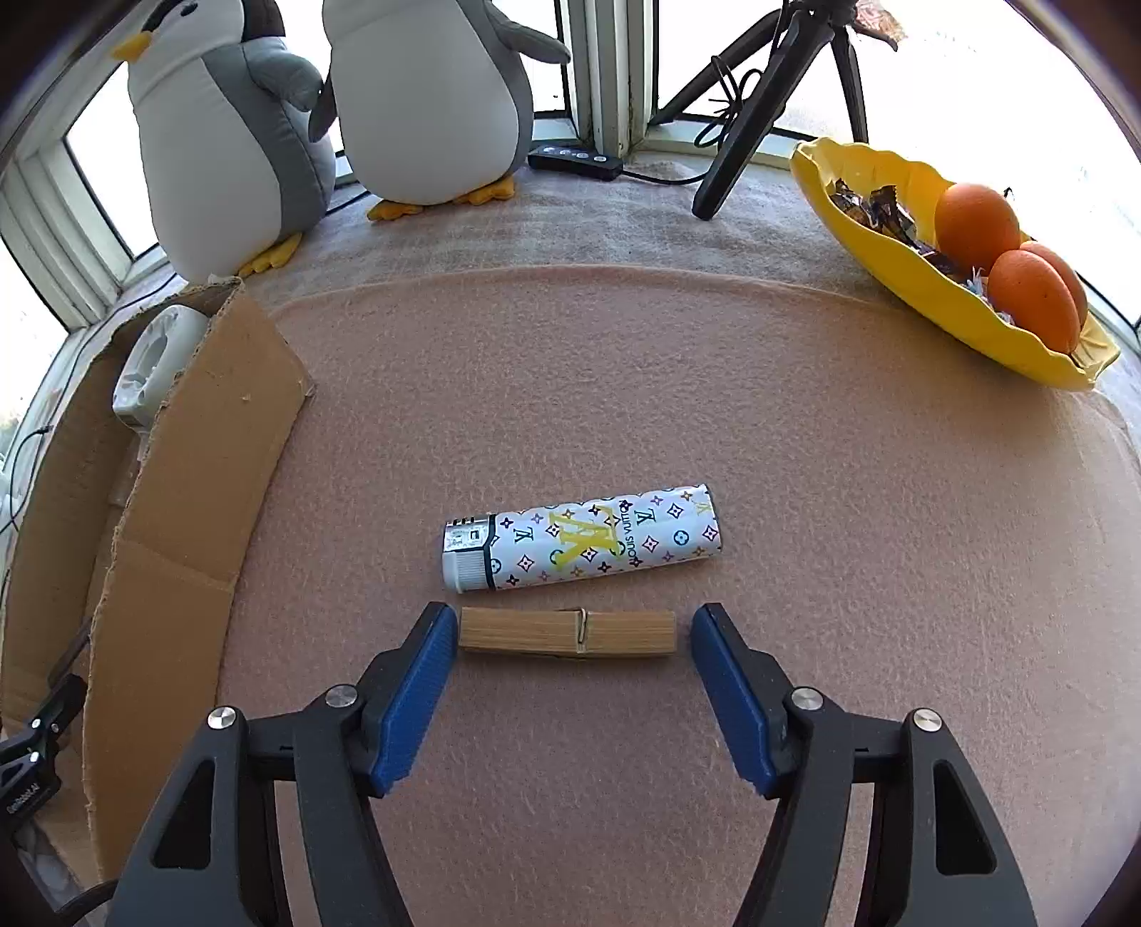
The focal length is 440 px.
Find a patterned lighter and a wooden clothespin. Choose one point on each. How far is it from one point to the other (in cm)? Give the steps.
Patterned lighter: pixel (581, 539), depth: about 12.2 cm
Wooden clothespin: pixel (566, 632), depth: about 11.0 cm
Difference in the image plane: about 2.3 cm
Depth difference = 12.2 - 11.0 = 1.2 cm
Distance = sqrt(difference in the image plane^2 + depth difference^2) = sqrt(2.3^2 + 1.2^2) = 2.6 cm
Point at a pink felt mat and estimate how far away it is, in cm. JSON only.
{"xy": [820, 457], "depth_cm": 13.9}
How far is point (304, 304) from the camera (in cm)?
20.0
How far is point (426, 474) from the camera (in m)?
0.146
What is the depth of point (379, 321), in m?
0.184
